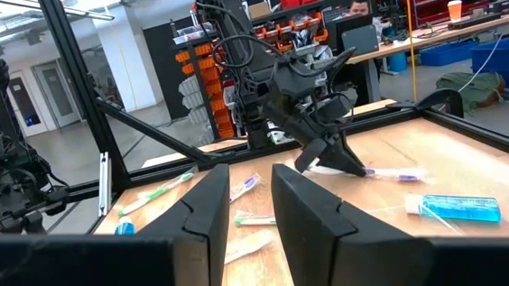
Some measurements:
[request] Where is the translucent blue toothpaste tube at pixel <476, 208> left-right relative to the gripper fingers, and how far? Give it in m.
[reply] Right by 0.281 meters.
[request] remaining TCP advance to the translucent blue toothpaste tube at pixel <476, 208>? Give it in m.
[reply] Approx. 0.179 meters.
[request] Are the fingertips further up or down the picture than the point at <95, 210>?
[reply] Up.
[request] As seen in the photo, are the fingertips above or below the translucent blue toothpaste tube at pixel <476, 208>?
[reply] Above.
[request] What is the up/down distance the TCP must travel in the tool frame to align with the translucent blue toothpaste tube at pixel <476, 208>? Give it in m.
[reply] Down by 0.150 meters.
